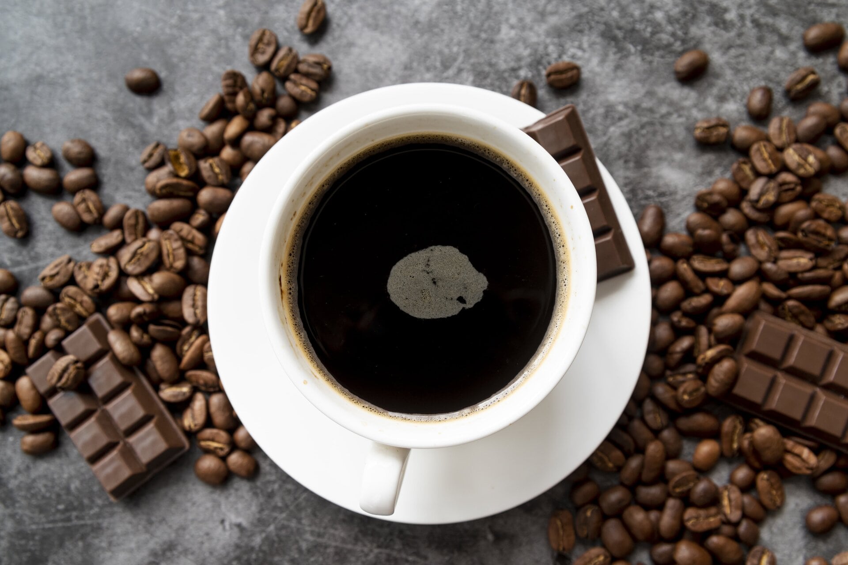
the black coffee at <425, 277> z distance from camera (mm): 231
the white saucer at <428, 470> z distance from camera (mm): 250
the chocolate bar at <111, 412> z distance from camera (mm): 292
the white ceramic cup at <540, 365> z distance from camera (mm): 218
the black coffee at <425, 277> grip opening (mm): 81
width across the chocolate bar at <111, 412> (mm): 36
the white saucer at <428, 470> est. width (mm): 140
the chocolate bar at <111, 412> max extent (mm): 61
